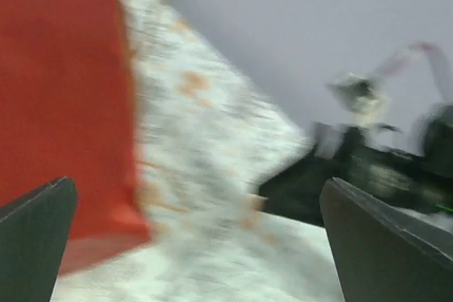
Input: Thinking about the bag at x=1, y=89, would the cloth at x=233, y=296 need to go farther away from the camera or closer to the camera to end up in the same spot?
Output: Closer
Input: Would a person carrying the bag at x=1, y=89 over to the cloth at x=233, y=296 have to move it toward the right or the left side of the photo?
Output: Right
Input: To place the bag at x=1, y=89 at the cloth at x=233, y=296, would a person move it down or up in the picture?
Output: Down
